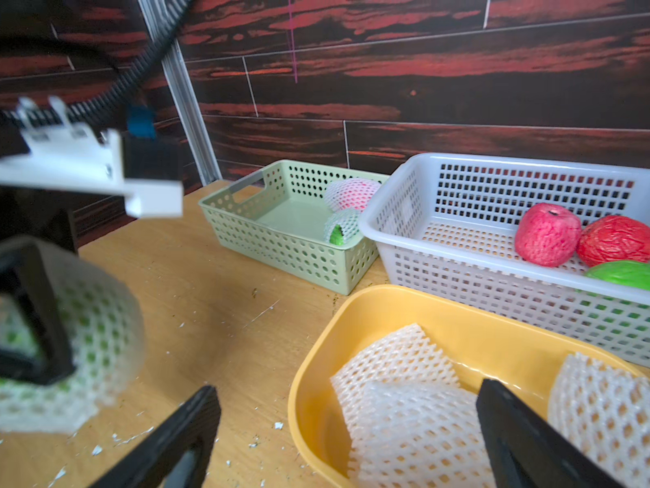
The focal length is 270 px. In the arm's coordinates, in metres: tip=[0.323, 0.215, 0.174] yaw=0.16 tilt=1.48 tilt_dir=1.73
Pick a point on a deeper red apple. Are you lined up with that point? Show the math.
Deeper red apple: at (618, 241)
Going straight down, the gripper lands: below the picture
Error right in the picture ≈ 0.308 m
Error up in the picture ≈ 0.213 m
Picture right, in the arm's axes = (cos(yaw), sin(yaw)) = (cos(0.16), sin(0.16)) = (0.987, 0.159)
Picture up, in the arm's axes = (-sin(yaw), cos(yaw)) = (-0.159, 0.987)
Move = error right * picture right + error up * picture up = 0.308 * (0.987, 0.159) + 0.213 * (-0.159, 0.987) = (0.270, 0.259) m
Goal = tip + move = (0.323, 0.215) + (0.270, 0.259) = (0.593, 0.474) m
Distance to move = sqrt(0.270^2 + 0.259^2) = 0.374 m
Lined up (within 0.02 m)? 0.374 >= 0.02, so no
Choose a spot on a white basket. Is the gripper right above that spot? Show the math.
White basket: at (413, 261)
Going straight down, the gripper lands: below the picture
Error right in the picture ≈ 0.069 m
Error up in the picture ≈ 0.188 m
Picture right, in the arm's axes = (cos(yaw), sin(yaw)) = (cos(0.16), sin(0.16)) = (0.987, 0.159)
Picture up, in the arm's axes = (-sin(yaw), cos(yaw)) = (-0.159, 0.987)
Move = error right * picture right + error up * picture up = 0.069 * (0.987, 0.159) + 0.188 * (-0.159, 0.987) = (0.038, 0.197) m
Goal = tip + move = (0.323, 0.215) + (0.038, 0.197) = (0.361, 0.412) m
Distance to move = sqrt(0.038^2 + 0.197^2) = 0.201 m
Lined up (within 0.02 m)? 0.201 >= 0.02, so no
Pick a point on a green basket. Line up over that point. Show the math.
Green basket: at (287, 249)
Going straight down, the gripper lands: below the picture
Error right in the picture ≈ -0.091 m
Error up in the picture ≈ 0.269 m
Picture right, in the arm's axes = (cos(yaw), sin(yaw)) = (cos(0.16), sin(0.16)) = (0.987, 0.159)
Picture up, in the arm's axes = (-sin(yaw), cos(yaw)) = (-0.159, 0.987)
Move = error right * picture right + error up * picture up = -0.091 * (0.987, 0.159) + 0.269 * (-0.159, 0.987) = (-0.133, 0.251) m
Goal = tip + move = (0.323, 0.215) + (-0.133, 0.251) = (0.190, 0.466) m
Distance to move = sqrt((-0.133)^2 + 0.251^2) = 0.284 m
Lined up before moving (within 0.02 m)? 0.284 >= 0.02, so no
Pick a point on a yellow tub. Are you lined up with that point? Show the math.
Yellow tub: at (312, 393)
Going straight down, the gripper lands: below the picture
Error right in the picture ≈ -0.037 m
Error up in the picture ≈ 0.075 m
Picture right, in the arm's axes = (cos(yaw), sin(yaw)) = (cos(0.16), sin(0.16)) = (0.987, 0.159)
Picture up, in the arm's axes = (-sin(yaw), cos(yaw)) = (-0.159, 0.987)
Move = error right * picture right + error up * picture up = -0.037 * (0.987, 0.159) + 0.075 * (-0.159, 0.987) = (-0.048, 0.068) m
Goal = tip + move = (0.323, 0.215) + (-0.048, 0.068) = (0.275, 0.283) m
Distance to move = sqrt((-0.048)^2 + 0.068^2) = 0.083 m
Lined up (within 0.02 m)? 0.083 >= 0.02, so no
